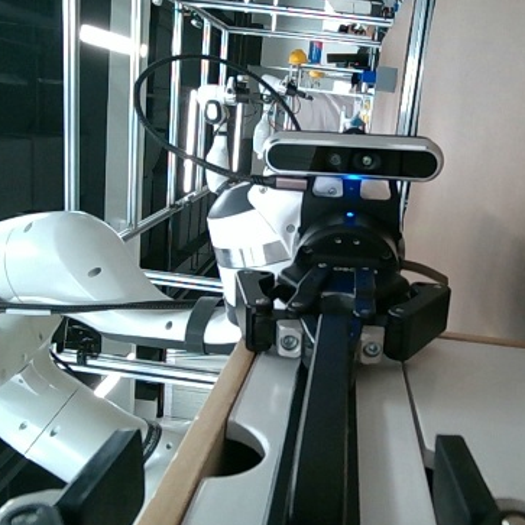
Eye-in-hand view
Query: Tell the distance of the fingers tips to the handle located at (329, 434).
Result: 0.013 metres
